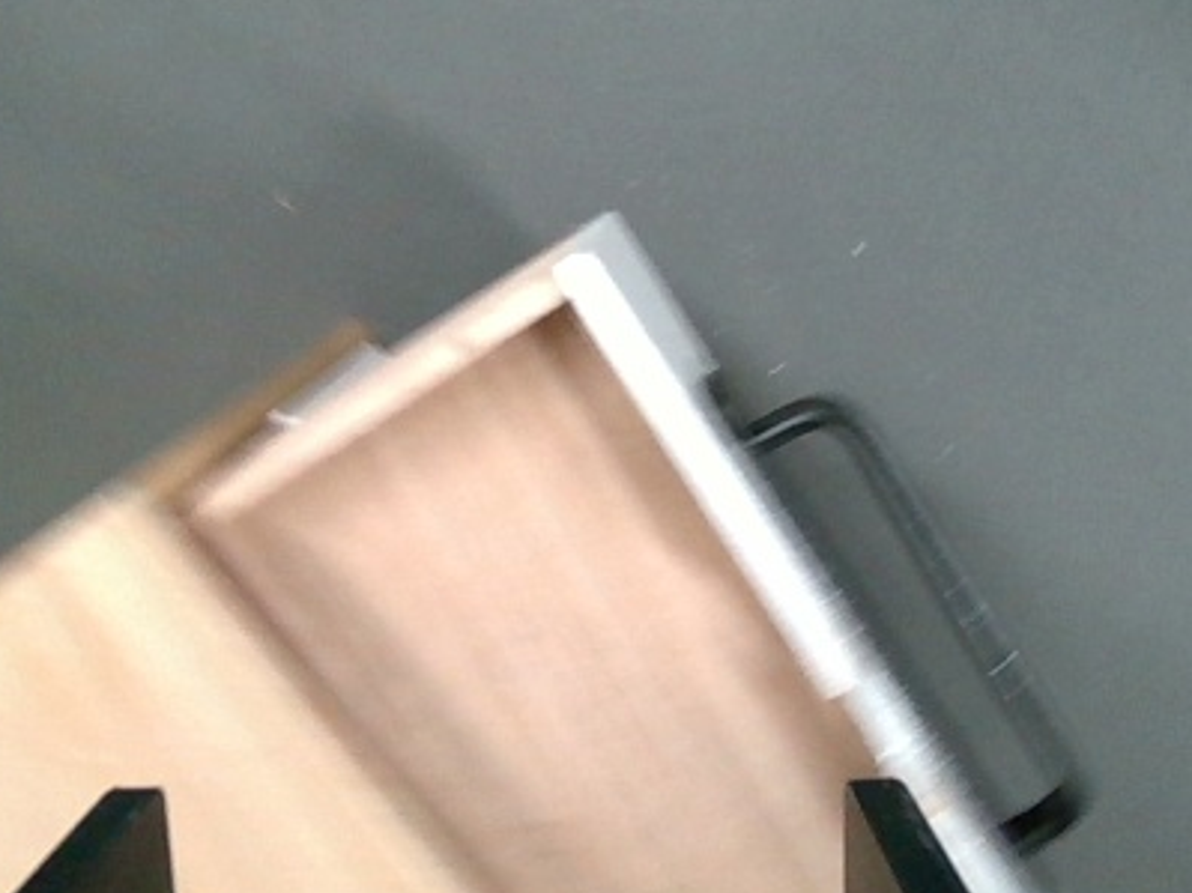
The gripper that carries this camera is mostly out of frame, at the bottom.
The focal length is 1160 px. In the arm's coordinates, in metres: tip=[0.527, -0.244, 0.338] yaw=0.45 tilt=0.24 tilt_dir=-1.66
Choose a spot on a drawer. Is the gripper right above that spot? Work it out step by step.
Drawer: pixel (518, 679)
Spot straight below the gripper: (638, 421)
Error right in the image ≈ -0.043 m
Error up in the image ≈ -0.095 m
Image right, in the arm's axes = (cos(yaw), sin(yaw)) = (cos(0.45), sin(0.45)) = (0.900, 0.435)
Image up, in the arm's axes = (-sin(yaw), cos(yaw)) = (-0.435, 0.900)
Move = error right * image right + error up * image up = -0.043 * (0.900, 0.435) + (-0.095) * (-0.435, 0.900) = (0.003, -0.104) m
New position = tip + move = (0.527, -0.244) + (0.003, -0.104) = (0.530, -0.348) m
Distance to move = sqrt(0.003^2 + (-0.104)^2) = 0.104 m
Lined up (within 0.02 m)? 0.104 >= 0.02, so no
